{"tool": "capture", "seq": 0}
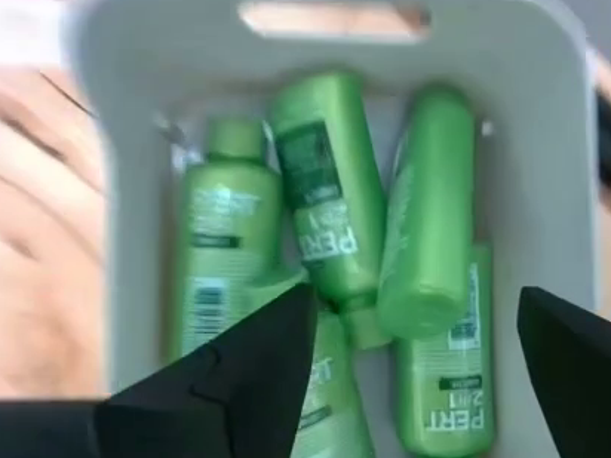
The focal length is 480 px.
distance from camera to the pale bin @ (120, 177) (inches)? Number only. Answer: 6
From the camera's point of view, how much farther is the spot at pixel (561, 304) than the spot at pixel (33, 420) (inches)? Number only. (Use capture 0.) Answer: 2
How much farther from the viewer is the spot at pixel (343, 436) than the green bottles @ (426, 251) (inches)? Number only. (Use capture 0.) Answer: 1
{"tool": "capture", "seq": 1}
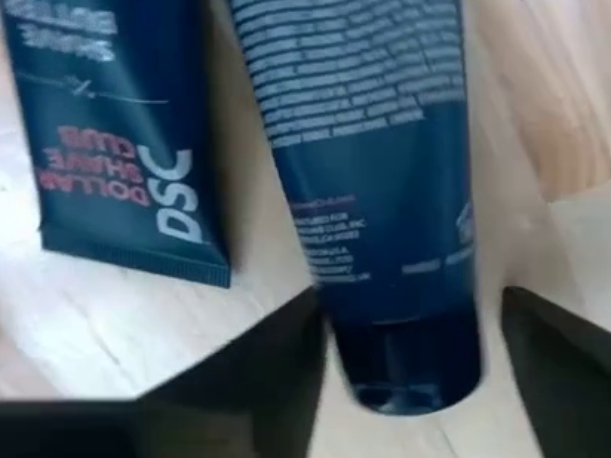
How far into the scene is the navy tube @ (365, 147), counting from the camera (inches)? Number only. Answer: 3
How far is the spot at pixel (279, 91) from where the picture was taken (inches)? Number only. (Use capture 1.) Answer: 3
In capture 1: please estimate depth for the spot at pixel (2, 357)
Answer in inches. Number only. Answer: 6
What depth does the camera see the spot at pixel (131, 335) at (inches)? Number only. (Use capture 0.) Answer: 6
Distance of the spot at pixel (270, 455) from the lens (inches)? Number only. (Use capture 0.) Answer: 3
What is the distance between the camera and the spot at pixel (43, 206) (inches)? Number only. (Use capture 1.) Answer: 4
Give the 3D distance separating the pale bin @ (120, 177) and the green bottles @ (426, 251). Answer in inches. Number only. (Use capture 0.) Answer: 4
